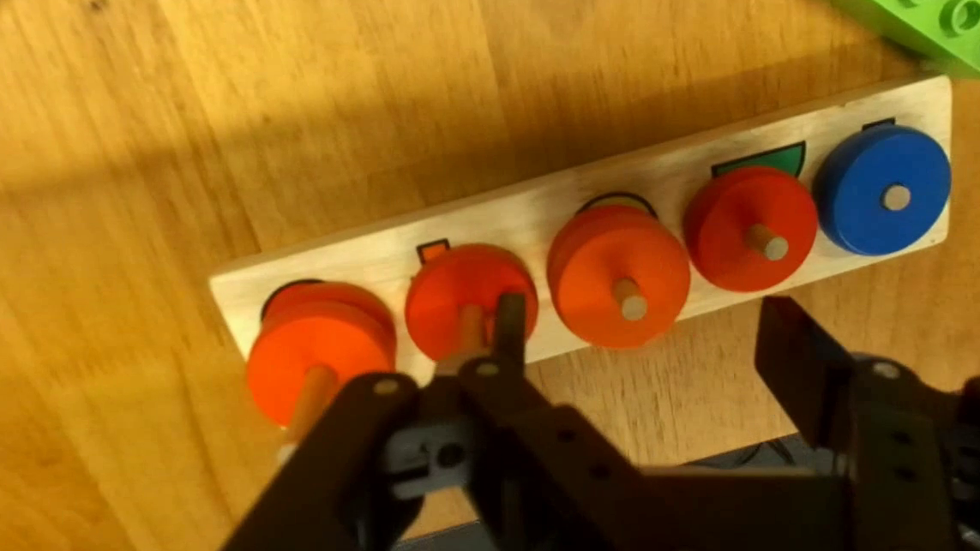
To widen the gap between the red disc at pixel [442, 295] and the orange token at pixel [618, 265] by moving only the orange token at pixel [618, 265], should it be shoved right or left in the image?
right
In the camera image, is it false that the blue disc at pixel [883, 200] isn't on the red disc at pixel [442, 295]'s right?
yes
In standard image pixel coordinates, would the check x(the blue disc at pixel [883, 200]) > x(the orange token at pixel [618, 265]) pass?
yes
